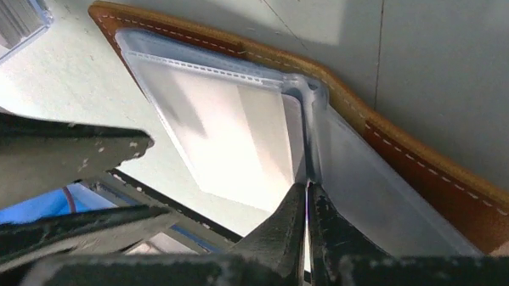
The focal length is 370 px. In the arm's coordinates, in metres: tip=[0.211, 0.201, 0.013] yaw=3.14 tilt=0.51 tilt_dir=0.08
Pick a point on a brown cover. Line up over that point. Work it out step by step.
Brown cover: at (508, 228)
Spot straight below the gripper: (312, 180)
Error right in the image ≈ 0.064 m
Error up in the image ≈ 0.039 m, ignoring height (the point only appears below the landing spot because of the viewpoint)
Image right, in the arm's axes = (cos(yaw), sin(yaw)) = (cos(3.14), sin(3.14)) = (-1.000, 0.002)
Image up, in the arm's axes = (-sin(yaw), cos(yaw)) = (-0.002, -1.000)
Move = error right * image right + error up * image up = 0.064 * (-1.000, 0.002) + 0.039 * (-0.002, -1.000) = (-0.064, -0.039) m
Target = tip + move = (0.211, 0.201) + (-0.064, -0.039) = (0.147, 0.162) m
Distance to move = sqrt((-0.064)^2 + (-0.039)^2) = 0.075 m
Lined up already (within 0.02 m)? 0.075 >= 0.02, so no
